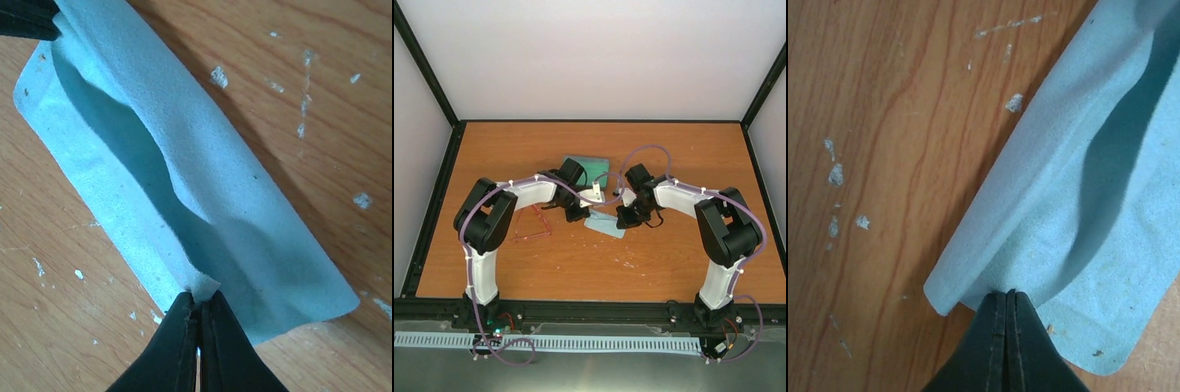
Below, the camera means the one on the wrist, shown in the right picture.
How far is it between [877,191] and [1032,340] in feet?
0.208

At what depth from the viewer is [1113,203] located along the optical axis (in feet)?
0.302

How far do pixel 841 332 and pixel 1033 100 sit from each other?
9.1 centimetres

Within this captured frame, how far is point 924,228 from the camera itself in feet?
0.326

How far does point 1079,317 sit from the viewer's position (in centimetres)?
9.5

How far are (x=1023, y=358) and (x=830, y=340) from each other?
6.9 cm

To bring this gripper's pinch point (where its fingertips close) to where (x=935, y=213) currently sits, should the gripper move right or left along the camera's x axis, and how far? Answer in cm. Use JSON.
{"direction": "left", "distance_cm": 2.1}

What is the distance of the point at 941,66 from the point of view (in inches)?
3.97

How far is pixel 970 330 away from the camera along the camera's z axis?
7.0cm

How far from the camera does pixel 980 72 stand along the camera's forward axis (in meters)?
0.100

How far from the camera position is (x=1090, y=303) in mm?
95

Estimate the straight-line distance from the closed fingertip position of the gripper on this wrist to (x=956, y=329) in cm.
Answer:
1.6

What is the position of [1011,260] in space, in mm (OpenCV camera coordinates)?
(8, 19, 93)

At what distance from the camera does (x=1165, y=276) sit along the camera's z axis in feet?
0.312

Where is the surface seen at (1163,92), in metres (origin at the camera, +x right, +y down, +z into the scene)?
(0.050, -0.029, 0.086)

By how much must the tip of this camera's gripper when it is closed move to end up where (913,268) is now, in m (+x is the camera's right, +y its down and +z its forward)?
(-0.028, -0.013, 0.004)

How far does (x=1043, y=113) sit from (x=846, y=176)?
6.3 cm

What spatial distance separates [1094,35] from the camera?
3.62 inches

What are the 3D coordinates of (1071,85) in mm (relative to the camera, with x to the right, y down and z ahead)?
(25, -31, 90)

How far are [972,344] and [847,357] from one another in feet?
0.184

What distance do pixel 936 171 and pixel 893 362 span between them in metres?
0.060

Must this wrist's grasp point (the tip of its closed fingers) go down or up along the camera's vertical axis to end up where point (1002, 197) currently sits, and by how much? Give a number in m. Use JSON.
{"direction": "up", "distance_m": 0.035}
